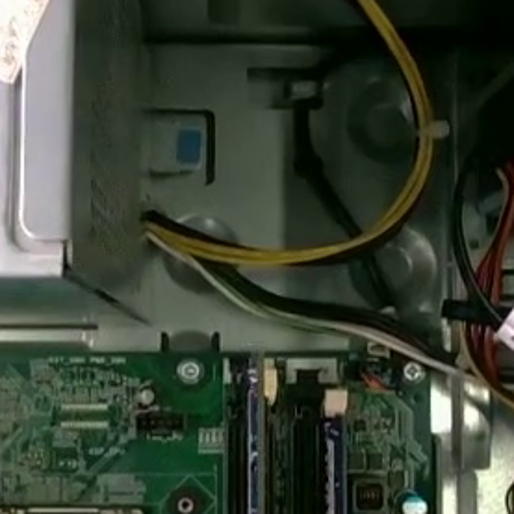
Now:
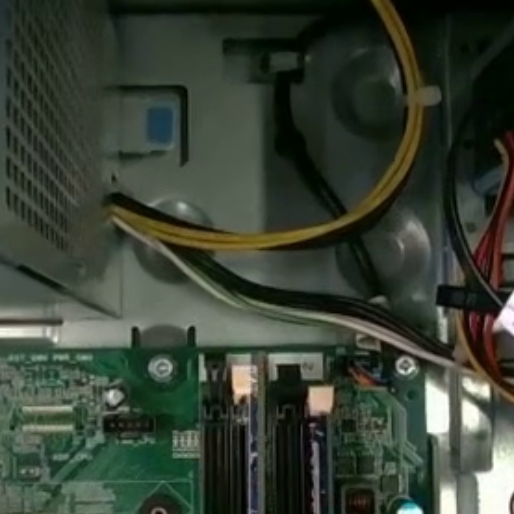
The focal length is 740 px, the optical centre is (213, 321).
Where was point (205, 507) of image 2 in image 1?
[228, 498]
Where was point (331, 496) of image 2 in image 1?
[344, 489]
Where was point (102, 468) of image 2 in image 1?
[134, 462]
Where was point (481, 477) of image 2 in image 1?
[480, 474]
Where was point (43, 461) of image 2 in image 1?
[80, 454]
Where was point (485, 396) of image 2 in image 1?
[484, 399]
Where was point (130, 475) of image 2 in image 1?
[160, 469]
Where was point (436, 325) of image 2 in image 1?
[441, 334]
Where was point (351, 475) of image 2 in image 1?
[361, 471]
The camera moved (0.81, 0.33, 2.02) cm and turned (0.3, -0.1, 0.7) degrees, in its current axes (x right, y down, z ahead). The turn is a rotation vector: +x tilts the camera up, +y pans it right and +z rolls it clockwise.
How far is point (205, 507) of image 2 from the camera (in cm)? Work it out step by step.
In image 1: (228, 498)
Lens distortion: small
With the camera's turn undone = (228, 498) rotated by (-0.3, 0.1, -0.7) degrees = (231, 502)
Shift in x = 231 - 205 = 26 px
Pixels from centre = 231 - 213 = 18 px
Depth = (focal length * move right - pixels from centre * move ahead) / shift = (740 * 0.81 - 18 * 2.02) / 26 = (599.4 - 36.36) / 26 = 563.04 / 26 = 21.7 cm
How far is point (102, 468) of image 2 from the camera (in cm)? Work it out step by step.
In image 1: (134, 462)
Lens distortion: small
With the camera's turn undone = (134, 462) rotated by (-0.3, 0.1, -0.7) degrees = (137, 467)
Shift in x = 137 - 102 = 35 px
Pixels from centre = 137 - 213 = -76 px
Depth = (focal length * move right - pixels from centre * move ahead) / shift = (740 * 0.81 - (-76) * 2.02) / 35 = (599.4 - (-153.52)) / 35 = 752.92 / 35 = 21.5 cm
